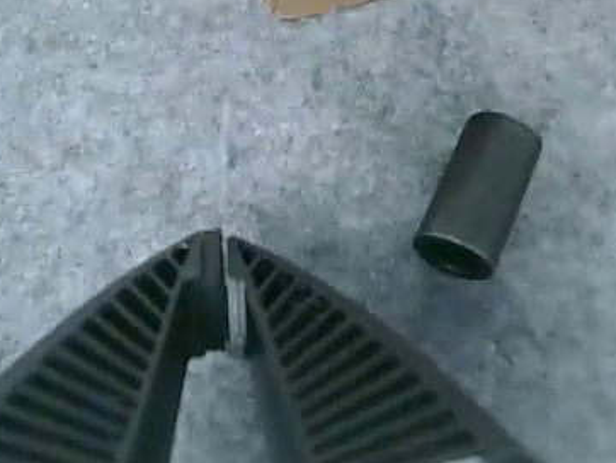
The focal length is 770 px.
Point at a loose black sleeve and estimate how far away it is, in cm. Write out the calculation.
Pixel: (479, 194)
Edges: (446, 272), (512, 117)
Size in the image = sqrt((512 - 446)^2 + (272 - 117)^2) = 168 px
Physical size ≈ 3.8 cm
Depth = focal length * physical size / size in the image = 770 * 3.8 / 168 = 17.4 cm
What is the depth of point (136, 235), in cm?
17.5
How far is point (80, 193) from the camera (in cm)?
18.0
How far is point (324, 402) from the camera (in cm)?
9.2
